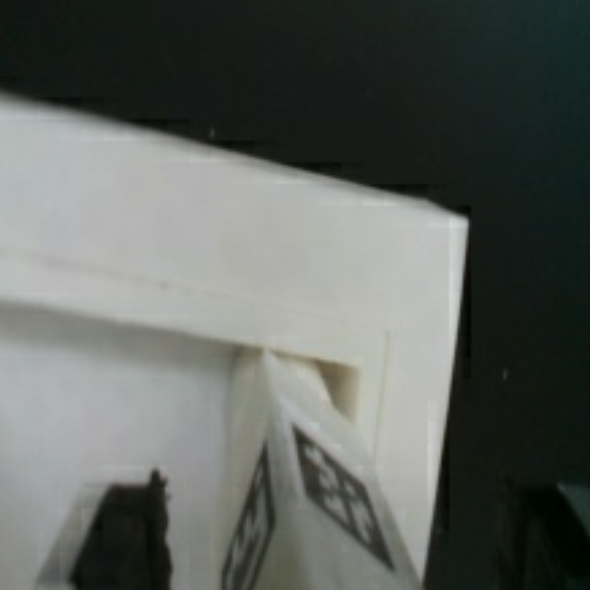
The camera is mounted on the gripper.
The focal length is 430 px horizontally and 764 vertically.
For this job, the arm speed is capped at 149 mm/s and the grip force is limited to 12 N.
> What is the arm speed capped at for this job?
The arm speed is capped at 149 mm/s.
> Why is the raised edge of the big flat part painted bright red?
It isn't red; the raised edge is white.
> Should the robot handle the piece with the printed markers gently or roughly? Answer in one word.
Gently
> Camera-to-tabletop at 393,93 range, in centimeters? A rough figure will do.
14 cm
> Give me the depth of the point at 152,163. Use centimeters. A rough figure will do.
11 cm
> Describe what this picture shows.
A close view shows a pale piece with printed markers at the corner of a white, raised-edge part, against a dark background, with dark gripper tips near the bottom.
> Estimate the distance between the camera and the tagged leg at 326,491. Use centimeters. A rough figure will do.
8 cm
